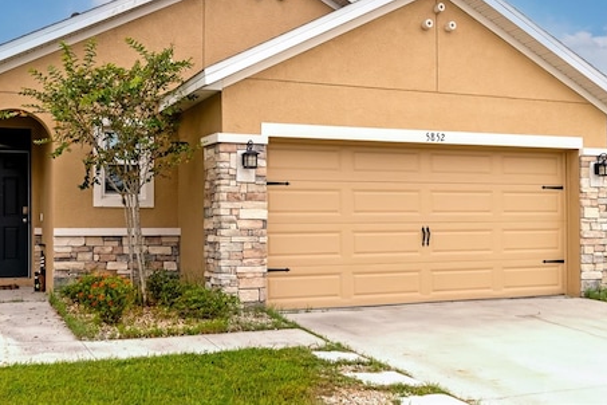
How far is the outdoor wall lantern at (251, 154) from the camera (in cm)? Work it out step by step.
Edge pixels: (252, 140), (248, 169)
Physical size ~ 36.1 cm
Apparent size = sqrt((252 - 248)**2 + (169 - 140)**2) = 29 px
Focal length ~ 770 px
Distance from the camera = focal length * physical size / apparent size = 770 * 36.1 / 29 = 958.5 cm
